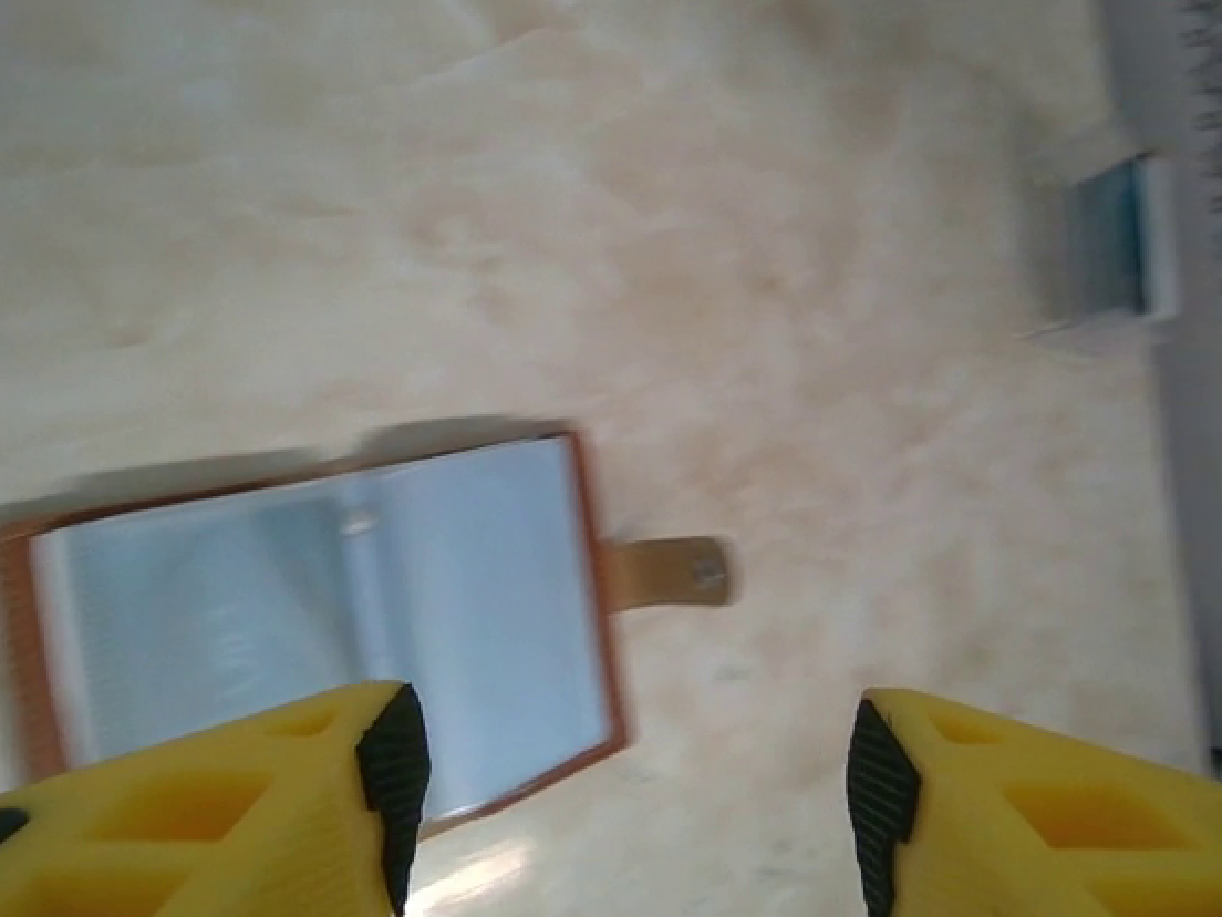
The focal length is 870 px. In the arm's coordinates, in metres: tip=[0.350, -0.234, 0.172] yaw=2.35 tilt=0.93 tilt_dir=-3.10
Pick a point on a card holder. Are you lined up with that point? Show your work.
Card holder: at (313, 623)
Spot straight below the gripper: (219, 638)
Error right in the image ≈ 0.022 m
Error up in the image ≈ 0.002 m
Image right, in the arm's axes = (cos(yaw), sin(yaw)) = (cos(2.35), sin(2.35)) = (-0.703, 0.711)
Image up, in the arm's axes = (-sin(yaw), cos(yaw)) = (-0.711, -0.703)
Move = error right × image right + error up × image up = 0.022 × (-0.703, 0.711) + 0.002 × (-0.711, -0.703) = (-0.017, 0.014) m
Goal = tip + move = (0.350, -0.234) + (-0.017, 0.014) = (0.333, -0.220) m
Distance to move = √((-0.017)² + 0.014²) = 0.022 m
Lined up (within 0.02 m)? 0.022 ≥ 0.02, so no
